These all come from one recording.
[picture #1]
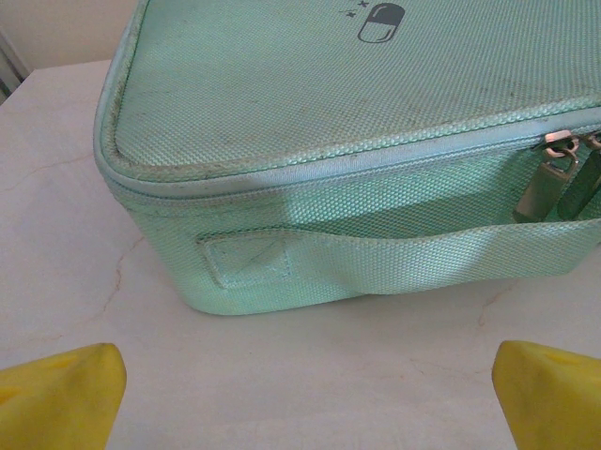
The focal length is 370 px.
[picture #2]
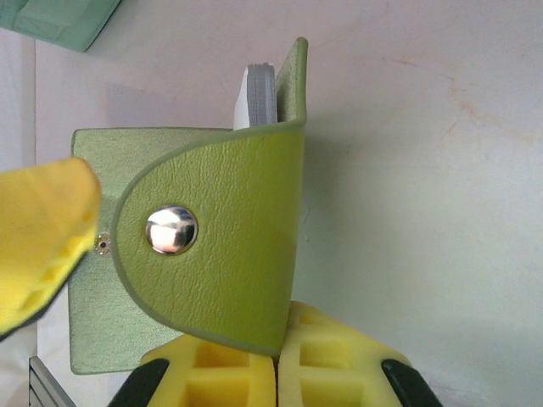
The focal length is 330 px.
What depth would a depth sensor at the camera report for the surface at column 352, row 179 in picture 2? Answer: 12.2 centimeters
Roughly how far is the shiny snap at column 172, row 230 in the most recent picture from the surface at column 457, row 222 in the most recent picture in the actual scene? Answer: 8.1 centimeters
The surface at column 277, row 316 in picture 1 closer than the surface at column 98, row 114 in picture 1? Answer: no
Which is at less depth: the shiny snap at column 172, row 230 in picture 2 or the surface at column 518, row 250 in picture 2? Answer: the shiny snap at column 172, row 230 in picture 2
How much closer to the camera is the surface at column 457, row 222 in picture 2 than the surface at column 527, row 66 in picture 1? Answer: 3.1 centimeters
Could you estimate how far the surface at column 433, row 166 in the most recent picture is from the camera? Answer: 10.2 centimeters
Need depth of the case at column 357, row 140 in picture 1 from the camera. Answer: 11.0 centimeters
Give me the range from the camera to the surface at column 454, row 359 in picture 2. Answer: 9.8 centimeters
